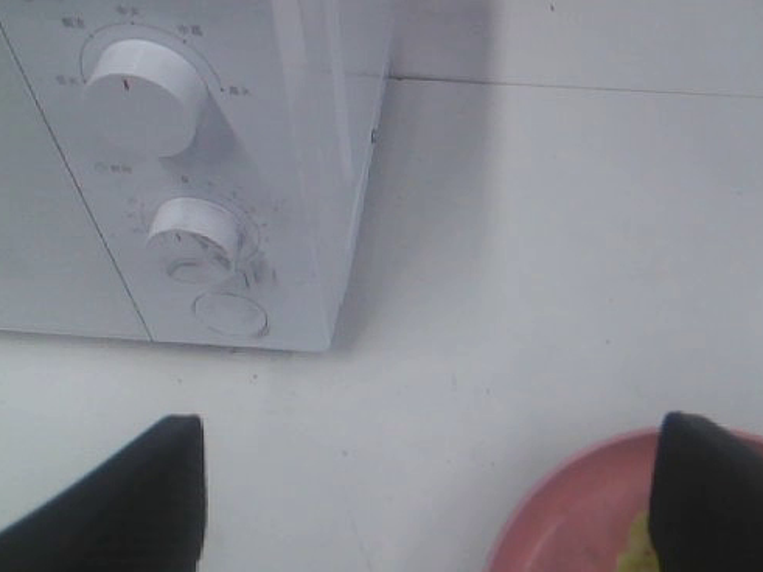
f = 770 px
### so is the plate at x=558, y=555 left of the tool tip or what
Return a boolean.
false

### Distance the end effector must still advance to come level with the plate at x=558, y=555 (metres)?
0.181 m

